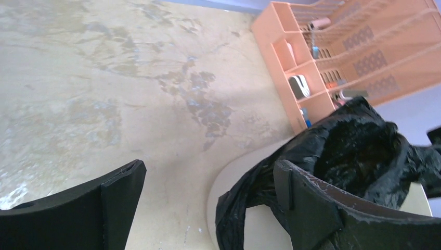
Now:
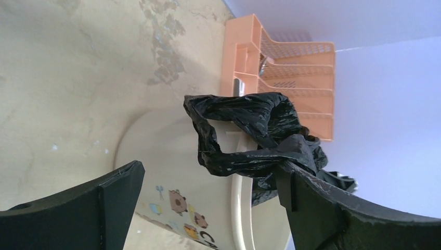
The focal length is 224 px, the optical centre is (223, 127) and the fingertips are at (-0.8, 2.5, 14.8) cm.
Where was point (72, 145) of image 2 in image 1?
[171, 242]
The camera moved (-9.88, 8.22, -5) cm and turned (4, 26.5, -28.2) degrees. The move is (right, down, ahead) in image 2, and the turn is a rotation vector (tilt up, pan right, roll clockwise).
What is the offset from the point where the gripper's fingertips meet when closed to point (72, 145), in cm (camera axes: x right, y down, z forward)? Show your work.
Match in image 1: (171, 242)
Lens distortion: small
Without the rotation = (171, 242) rotated by (-4, -26.5, 28.2) degrees = (-46, 221)
Disparity in x = -46 - 72 = -118 px
Pixels from centre = -46 - 223 = -269 px
Depth = (focal length * move right - pixels from centre * move ahead) / disparity = (224 * (-9.88) - (-269) * (-5)) / (-118) = (-2213.12 - 1345) / (-118) = -3558.12 / (-118) = 30.2 cm
Right of the camera: about -20.7 cm
Down from the camera: about 2.5 cm
From the fingertips = (right, down, depth) - fingertips = (-20.7, 2.5, 30.2) - (-0.8, 2.5, 14.8) = (-19.9, 0.0, 15.4) cm
If I closed now, would that point be between the fingertips? no
